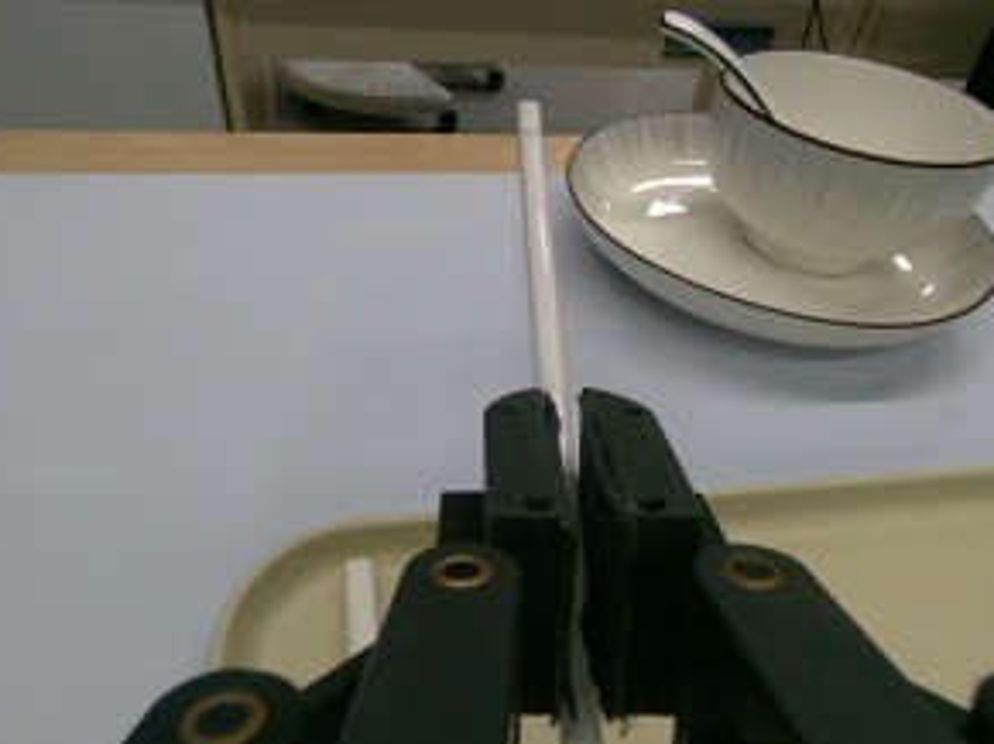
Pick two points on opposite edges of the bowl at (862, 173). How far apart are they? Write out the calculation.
Actual size ≈ 9.6 cm
Edges: (713, 136), (976, 201)
Size in pixels = √((976 − 713)² + (201 − 136)²) = 271 px
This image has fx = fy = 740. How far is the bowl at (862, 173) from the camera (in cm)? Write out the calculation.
Distance = focal length × actual size / size in pixels = 740 × 9.6 / 271 = 26.2 cm
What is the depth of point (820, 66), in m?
0.327
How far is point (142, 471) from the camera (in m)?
0.216
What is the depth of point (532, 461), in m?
0.089
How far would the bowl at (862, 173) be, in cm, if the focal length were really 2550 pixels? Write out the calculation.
Distance = focal length × actual size / size in pixels = 2550 × 9.6 / 271 = 90.3 cm
